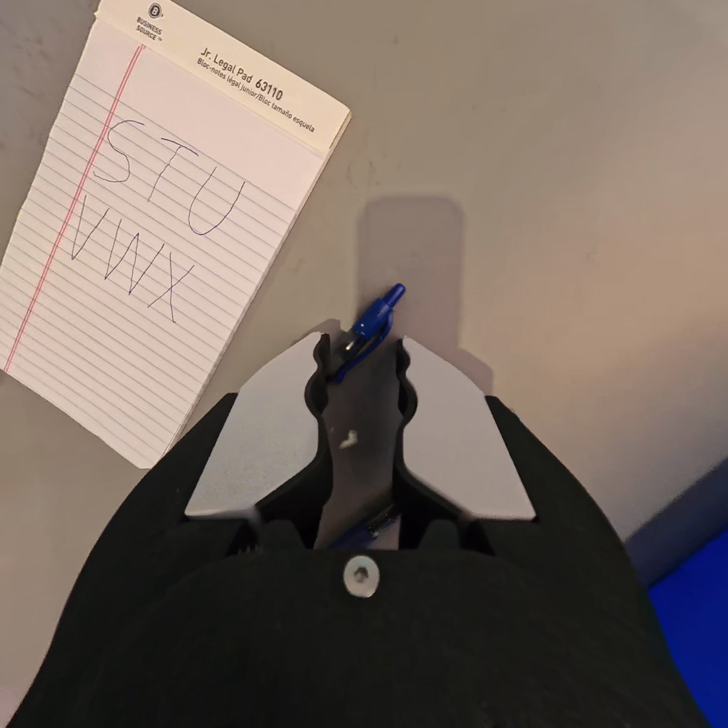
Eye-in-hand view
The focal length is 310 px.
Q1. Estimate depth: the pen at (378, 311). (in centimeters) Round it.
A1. Somewhere near 13 cm.

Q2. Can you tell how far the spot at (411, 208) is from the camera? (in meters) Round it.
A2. I'd say 0.14 m.

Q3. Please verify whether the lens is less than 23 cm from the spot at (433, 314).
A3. yes

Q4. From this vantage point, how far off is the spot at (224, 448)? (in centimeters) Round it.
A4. About 7 cm.

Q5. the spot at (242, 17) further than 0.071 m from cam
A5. yes

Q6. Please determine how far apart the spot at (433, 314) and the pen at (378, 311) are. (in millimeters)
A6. Roughly 27 mm.

